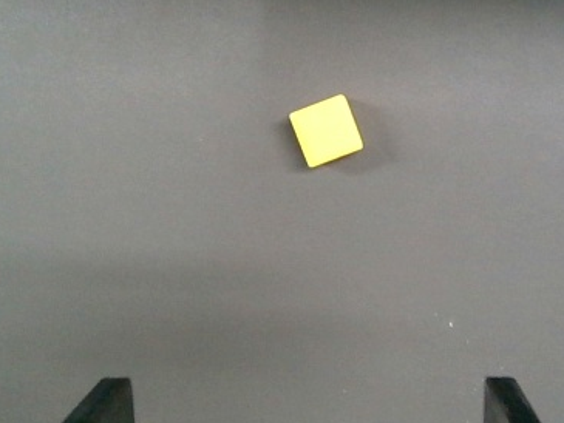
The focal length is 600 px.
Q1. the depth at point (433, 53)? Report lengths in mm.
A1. It's about 536 mm away.

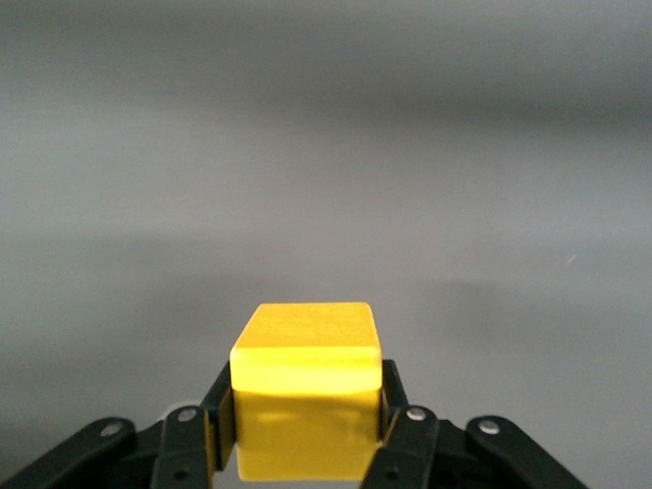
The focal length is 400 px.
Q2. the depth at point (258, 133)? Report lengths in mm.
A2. It's about 357 mm away.

